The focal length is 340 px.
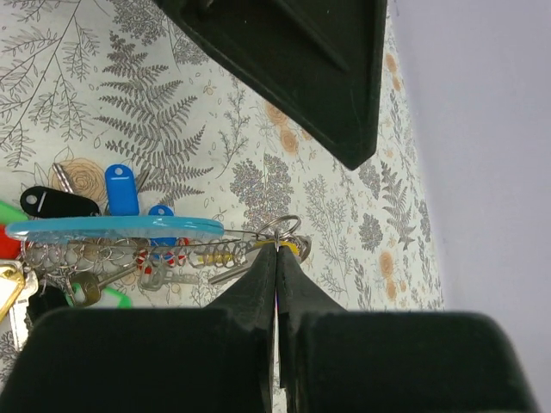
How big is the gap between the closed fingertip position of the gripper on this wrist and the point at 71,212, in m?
0.171

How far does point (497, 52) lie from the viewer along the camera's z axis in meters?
0.566

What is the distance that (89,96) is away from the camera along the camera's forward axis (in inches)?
10.39

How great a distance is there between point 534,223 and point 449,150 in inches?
7.38

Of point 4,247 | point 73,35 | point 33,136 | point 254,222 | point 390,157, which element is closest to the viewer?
point 4,247

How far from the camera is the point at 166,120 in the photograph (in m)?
0.306

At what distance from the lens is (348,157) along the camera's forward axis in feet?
0.403

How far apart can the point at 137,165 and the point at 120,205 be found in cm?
4.0

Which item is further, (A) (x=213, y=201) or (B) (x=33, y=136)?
(A) (x=213, y=201)

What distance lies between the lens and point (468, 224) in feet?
2.035

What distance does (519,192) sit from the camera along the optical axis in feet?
1.830

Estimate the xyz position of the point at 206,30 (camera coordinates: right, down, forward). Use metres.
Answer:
(-0.021, -0.053, 0.099)

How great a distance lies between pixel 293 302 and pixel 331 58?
0.241 ft

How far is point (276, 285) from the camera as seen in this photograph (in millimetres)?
101

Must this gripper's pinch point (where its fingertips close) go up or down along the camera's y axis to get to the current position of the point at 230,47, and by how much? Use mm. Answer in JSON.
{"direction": "up", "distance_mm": 69}

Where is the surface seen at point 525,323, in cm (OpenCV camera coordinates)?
(42.0, 19.3, 56.6)

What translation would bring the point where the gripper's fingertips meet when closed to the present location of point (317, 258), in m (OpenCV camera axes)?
(0.048, 0.040, 0.264)

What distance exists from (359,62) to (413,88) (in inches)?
25.79

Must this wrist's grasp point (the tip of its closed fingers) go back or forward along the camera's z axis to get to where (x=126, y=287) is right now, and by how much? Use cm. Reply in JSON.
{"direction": "forward", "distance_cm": 11.2}

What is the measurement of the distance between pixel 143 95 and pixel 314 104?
0.233 m

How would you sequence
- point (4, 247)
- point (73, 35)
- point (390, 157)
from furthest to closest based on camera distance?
point (390, 157), point (73, 35), point (4, 247)

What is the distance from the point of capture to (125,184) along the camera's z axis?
264mm

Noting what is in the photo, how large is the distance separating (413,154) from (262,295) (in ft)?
2.048

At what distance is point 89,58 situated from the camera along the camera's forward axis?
268 millimetres

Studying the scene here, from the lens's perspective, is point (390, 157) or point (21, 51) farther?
point (390, 157)

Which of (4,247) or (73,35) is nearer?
(4,247)

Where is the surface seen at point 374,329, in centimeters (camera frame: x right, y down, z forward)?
(0.9, 1.2, 3.3)
